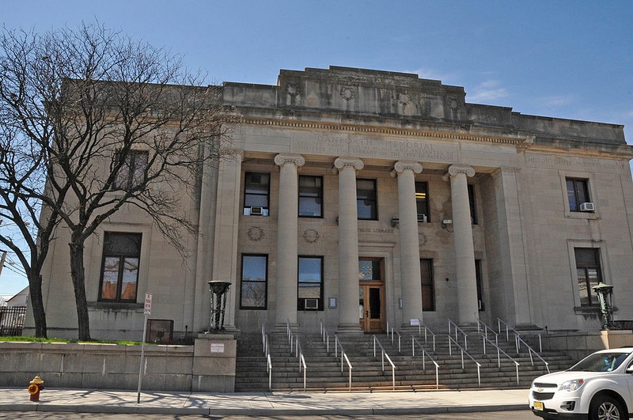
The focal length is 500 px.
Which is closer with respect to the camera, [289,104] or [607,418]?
[607,418]

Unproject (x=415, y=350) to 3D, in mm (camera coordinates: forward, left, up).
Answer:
(20172, -4024, -5676)

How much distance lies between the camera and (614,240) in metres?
26.4

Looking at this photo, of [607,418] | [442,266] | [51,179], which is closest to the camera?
[607,418]

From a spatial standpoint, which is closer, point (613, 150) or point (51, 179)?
point (51, 179)

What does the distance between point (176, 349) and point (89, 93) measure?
931cm

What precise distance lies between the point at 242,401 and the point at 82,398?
4047 mm

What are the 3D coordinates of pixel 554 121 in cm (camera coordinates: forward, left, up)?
(2778, -1327, 495)

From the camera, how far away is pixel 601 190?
27156 millimetres

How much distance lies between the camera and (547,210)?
1018 inches

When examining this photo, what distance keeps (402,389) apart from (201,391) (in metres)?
6.44

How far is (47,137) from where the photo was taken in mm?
17344

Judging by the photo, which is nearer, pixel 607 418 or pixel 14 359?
pixel 607 418

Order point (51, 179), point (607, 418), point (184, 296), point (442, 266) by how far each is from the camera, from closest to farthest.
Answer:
point (607, 418) < point (51, 179) < point (184, 296) < point (442, 266)

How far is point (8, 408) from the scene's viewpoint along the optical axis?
11.2m

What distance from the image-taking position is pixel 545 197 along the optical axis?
26.1m

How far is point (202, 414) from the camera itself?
11.6 meters

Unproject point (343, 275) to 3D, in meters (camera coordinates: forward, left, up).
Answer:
(22.12, -1.18, -2.92)

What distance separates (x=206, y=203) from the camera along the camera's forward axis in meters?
22.6

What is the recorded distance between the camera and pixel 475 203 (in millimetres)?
26938

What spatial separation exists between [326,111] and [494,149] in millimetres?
9026

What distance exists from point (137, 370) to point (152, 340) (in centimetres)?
296

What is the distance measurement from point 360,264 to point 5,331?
16731 mm
